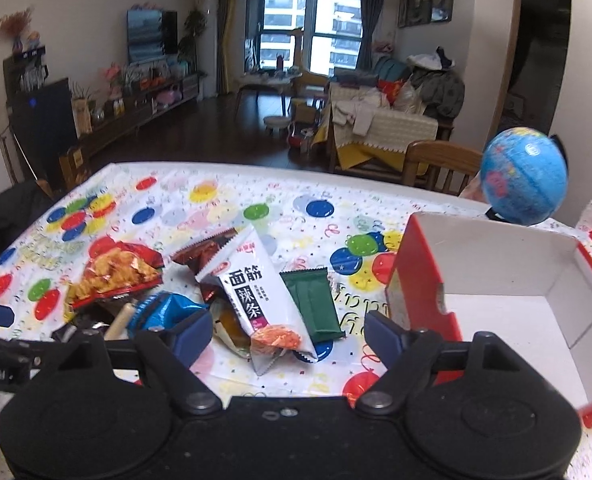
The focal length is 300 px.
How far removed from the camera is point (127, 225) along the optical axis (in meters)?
0.407

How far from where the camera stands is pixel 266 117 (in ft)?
9.310

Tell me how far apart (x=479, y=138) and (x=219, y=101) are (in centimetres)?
349.5

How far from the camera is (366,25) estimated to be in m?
3.622

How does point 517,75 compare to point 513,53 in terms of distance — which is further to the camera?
point 517,75

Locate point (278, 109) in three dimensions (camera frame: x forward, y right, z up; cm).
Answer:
(354.2, -21.3, 165.4)

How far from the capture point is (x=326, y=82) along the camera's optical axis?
4.063m

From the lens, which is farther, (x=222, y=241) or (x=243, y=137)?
(x=243, y=137)

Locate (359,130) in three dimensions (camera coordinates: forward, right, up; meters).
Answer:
(1.785, 0.406, 0.699)

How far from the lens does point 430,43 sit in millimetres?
2115

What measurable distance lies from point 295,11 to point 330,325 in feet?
16.560

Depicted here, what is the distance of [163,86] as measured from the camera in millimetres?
3074

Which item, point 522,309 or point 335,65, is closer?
point 522,309

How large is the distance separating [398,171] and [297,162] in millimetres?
820

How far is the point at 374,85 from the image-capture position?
2.424m

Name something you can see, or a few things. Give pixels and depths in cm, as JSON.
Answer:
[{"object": "green bar", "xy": [313, 302], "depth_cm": 30.5}, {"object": "wooden chair", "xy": [437, 164], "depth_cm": 78.1}, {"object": "chip bag", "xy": [114, 272], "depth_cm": 25.7}, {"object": "blue globe", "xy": [523, 176], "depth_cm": 28.5}, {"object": "white noodle-strip pack", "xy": [257, 292], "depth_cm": 25.4}]

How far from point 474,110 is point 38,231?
2.298 m

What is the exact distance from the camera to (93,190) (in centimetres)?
48.6
